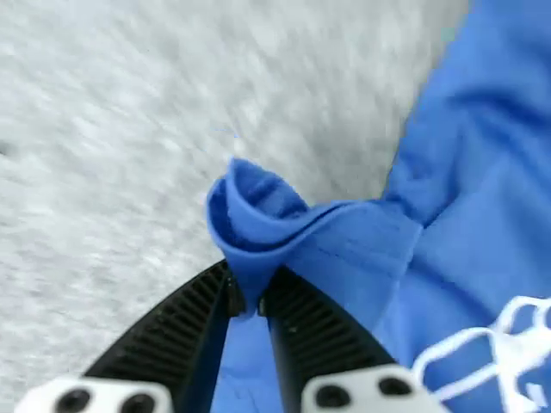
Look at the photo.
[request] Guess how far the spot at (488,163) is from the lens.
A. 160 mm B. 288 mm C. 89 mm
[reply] A
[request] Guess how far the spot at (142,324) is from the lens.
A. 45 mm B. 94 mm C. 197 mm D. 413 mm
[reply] B
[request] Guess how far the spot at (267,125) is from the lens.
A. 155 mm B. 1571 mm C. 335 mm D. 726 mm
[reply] A
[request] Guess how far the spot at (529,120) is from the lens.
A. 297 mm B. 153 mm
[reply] B
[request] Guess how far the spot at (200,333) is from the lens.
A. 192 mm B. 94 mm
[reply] B
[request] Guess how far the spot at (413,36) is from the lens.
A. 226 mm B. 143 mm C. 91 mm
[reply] B
